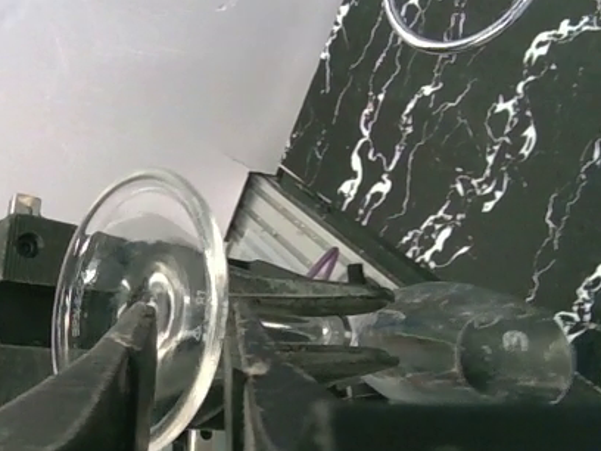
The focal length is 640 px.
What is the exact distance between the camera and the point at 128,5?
1.967ft

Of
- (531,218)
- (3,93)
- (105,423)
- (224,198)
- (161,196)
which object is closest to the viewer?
(105,423)

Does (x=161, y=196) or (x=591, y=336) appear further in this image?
(x=591, y=336)

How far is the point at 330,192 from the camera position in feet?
2.270

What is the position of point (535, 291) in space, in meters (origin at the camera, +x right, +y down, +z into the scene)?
(0.178, 0.051, 0.515)

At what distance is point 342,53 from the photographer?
2.301ft

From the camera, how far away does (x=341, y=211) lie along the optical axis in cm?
68.0

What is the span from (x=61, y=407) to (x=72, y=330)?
0.105 m

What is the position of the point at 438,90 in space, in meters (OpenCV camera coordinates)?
(0.122, -0.122, 0.603)

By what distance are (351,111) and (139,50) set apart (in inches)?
8.91

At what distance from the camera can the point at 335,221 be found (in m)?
0.688

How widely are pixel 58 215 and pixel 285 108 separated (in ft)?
0.944

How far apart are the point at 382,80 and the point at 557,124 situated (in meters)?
0.191

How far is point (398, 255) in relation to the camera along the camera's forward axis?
61.7cm

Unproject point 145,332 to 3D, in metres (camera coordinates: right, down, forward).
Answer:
(-0.030, 0.020, 0.119)

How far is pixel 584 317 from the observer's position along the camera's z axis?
48.6 centimetres

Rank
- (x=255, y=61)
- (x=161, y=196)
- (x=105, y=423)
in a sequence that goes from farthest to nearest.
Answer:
(x=255, y=61), (x=161, y=196), (x=105, y=423)

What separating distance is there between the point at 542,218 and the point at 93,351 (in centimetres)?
46.8

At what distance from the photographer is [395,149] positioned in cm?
63.4

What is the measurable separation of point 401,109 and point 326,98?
0.109 meters

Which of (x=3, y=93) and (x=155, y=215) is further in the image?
(x=3, y=93)

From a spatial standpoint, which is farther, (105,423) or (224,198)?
(224,198)

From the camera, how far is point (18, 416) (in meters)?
0.076
